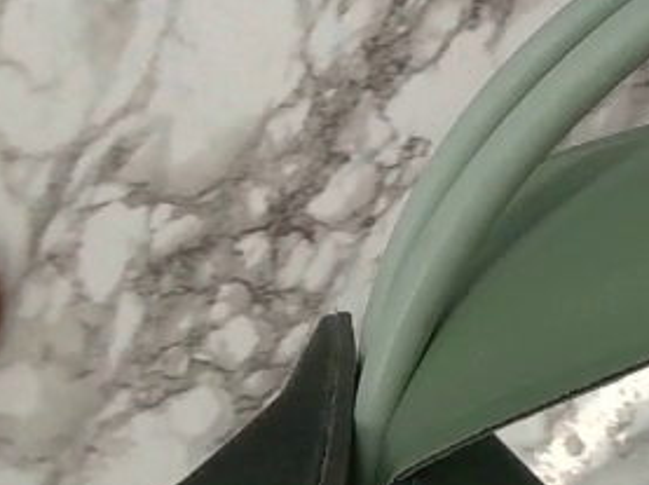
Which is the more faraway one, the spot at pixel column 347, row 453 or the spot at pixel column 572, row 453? spot at pixel column 572, row 453
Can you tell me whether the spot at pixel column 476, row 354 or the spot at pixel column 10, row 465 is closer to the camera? spot at pixel column 476, row 354
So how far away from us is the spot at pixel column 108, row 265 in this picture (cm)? 50.9
